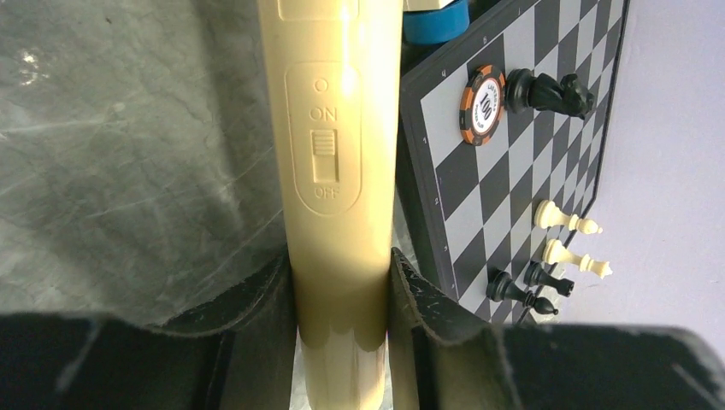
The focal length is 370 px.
Figure out the distance from the fingertips to the poker chip. Use centimeters. 10.1
